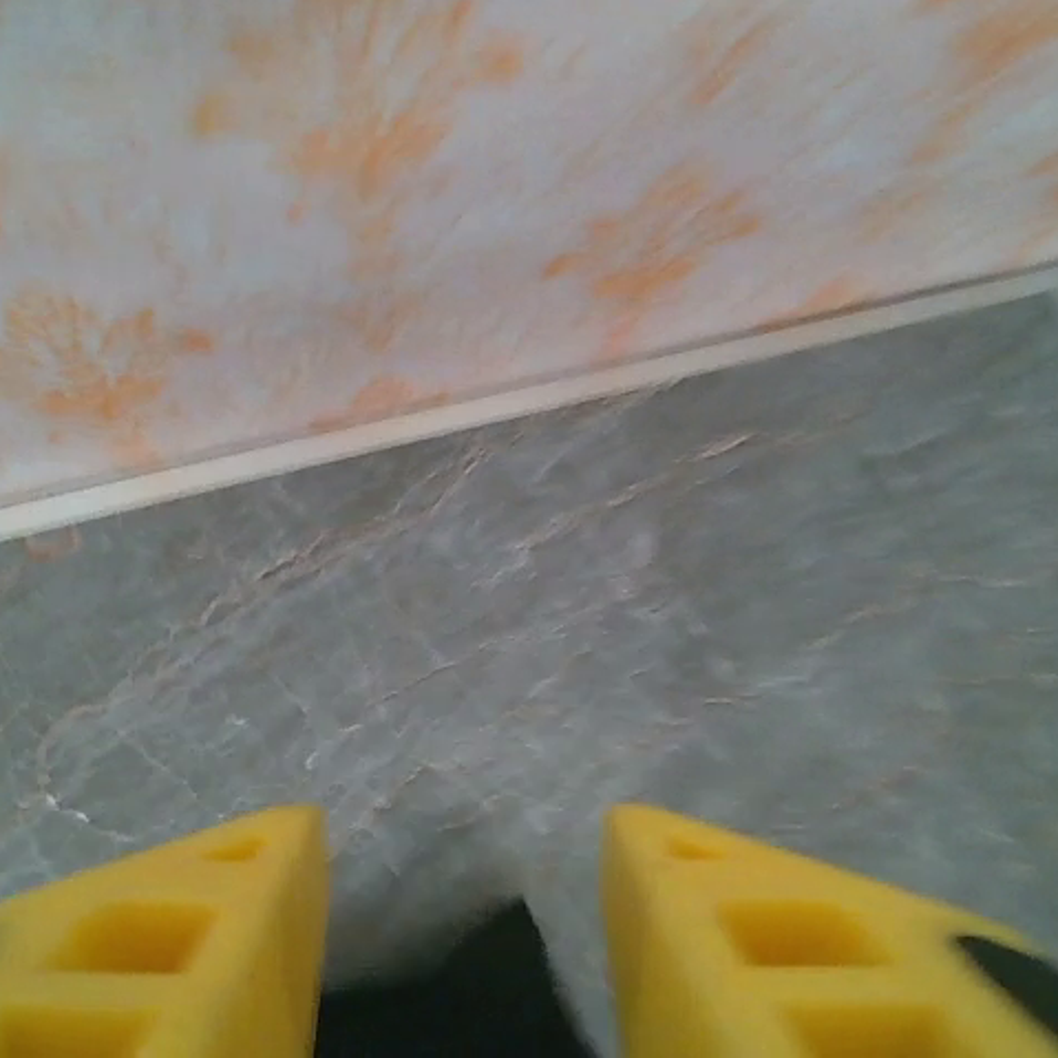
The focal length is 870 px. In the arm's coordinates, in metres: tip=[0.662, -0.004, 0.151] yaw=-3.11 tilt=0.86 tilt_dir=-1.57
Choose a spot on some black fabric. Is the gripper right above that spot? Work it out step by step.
Black fabric: at (489, 1003)
Spot straight below the gripper: (448, 870)
Error right in the picture ≈ 0.009 m
Error up in the picture ≈ -0.027 m
Picture right, in the arm's axes = (cos(yaw), sin(yaw)) = (cos(-3.11), sin(-3.11)) = (-1.000, -0.032)
Picture up, in the arm's axes = (-sin(yaw), cos(yaw)) = (0.032, -1.000)
Move = error right · picture right + error up · picture up = 0.009 · (-1.000, -0.032) + (-0.027) · (0.032, -1.000) = (-0.010, 0.027) m
New position = tip + move = (0.662, -0.004) + (-0.010, 0.027) = (0.652, 0.023) m
Distance to move = √((-0.010)² + 0.027²) = 0.029 m
Lined up (within 0.02 m)? 0.029 ≥ 0.02, so no
